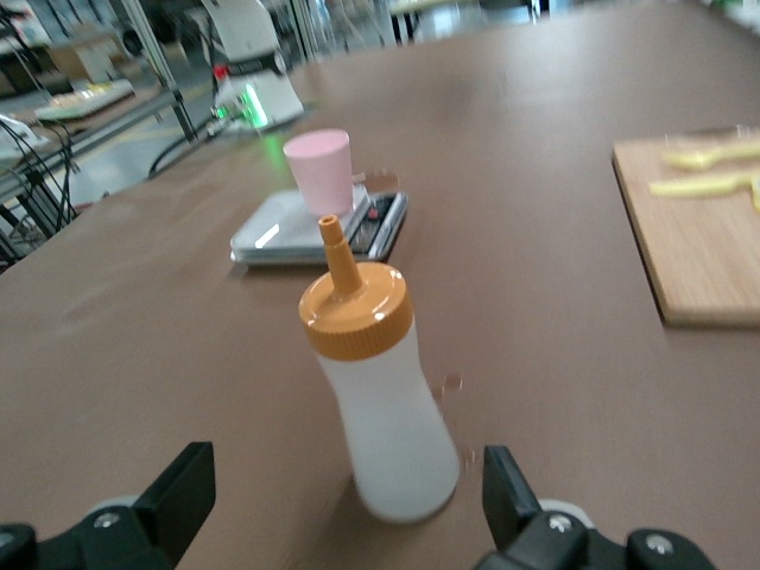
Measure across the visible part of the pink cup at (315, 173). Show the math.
Real span ≈ 6.6 cm
Edges: (293, 175), (351, 170)
Span in the image = √((351 - 293)² + (175 - 170)²) = 58 px
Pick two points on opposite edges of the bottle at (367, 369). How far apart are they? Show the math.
Real span ≈ 4.6 cm
Edges: (330, 382), (417, 353)
Span in the image = √((417 - 330)² + (382 - 353)²) = 92 px
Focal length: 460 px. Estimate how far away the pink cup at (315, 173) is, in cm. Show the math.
Distance = focal length × real span / span in the image = 460 × 6.6 / 58 = 52.3 cm
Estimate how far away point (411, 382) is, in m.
0.235
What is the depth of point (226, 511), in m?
0.317
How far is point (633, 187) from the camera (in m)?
0.518
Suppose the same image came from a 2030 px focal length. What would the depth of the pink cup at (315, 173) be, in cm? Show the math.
Distance = focal length × real span / span in the image = 2030 × 6.6 / 58 = 231.0 cm
